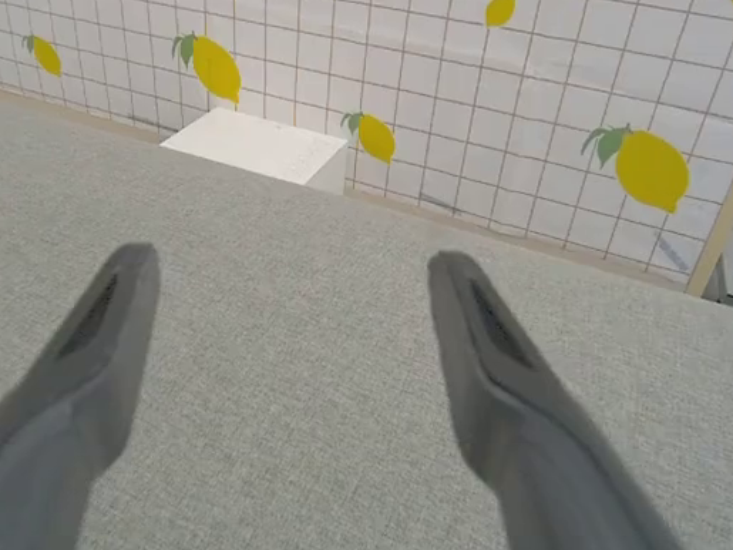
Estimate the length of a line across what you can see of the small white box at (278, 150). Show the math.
Physical size ~ 24.1 cm
Endpoints: (186, 127), (343, 167)
Apparent size = sqrt((343 - 186)**2 + (167 - 127)**2) = 162 px
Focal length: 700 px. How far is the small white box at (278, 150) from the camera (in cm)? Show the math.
Distance from the camera = focal length * physical size / apparent size = 700 * 24.1 / 162 = 104.1 cm
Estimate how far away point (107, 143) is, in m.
0.508
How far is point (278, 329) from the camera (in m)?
0.327
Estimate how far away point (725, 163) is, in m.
0.771
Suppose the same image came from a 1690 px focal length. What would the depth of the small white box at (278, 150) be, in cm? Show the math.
Distance from the camera = focal length * physical size / apparent size = 1690 * 24.1 / 162 = 251.4 cm
